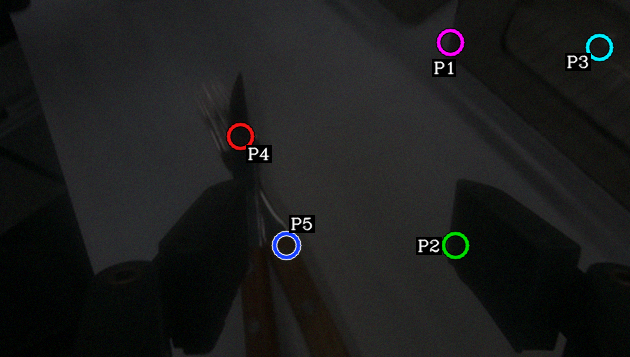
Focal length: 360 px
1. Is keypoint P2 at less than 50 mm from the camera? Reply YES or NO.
NO
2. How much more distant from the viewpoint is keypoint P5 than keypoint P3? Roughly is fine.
44 mm
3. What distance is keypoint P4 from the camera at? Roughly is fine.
206 mm
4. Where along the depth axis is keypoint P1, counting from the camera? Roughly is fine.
207 mm
